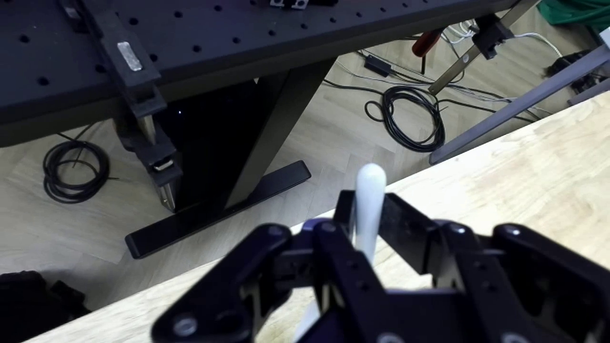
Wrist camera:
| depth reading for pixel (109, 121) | 1082mm |
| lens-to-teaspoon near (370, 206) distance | 165mm |
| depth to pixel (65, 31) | 213mm |
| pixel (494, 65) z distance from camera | 1887mm |
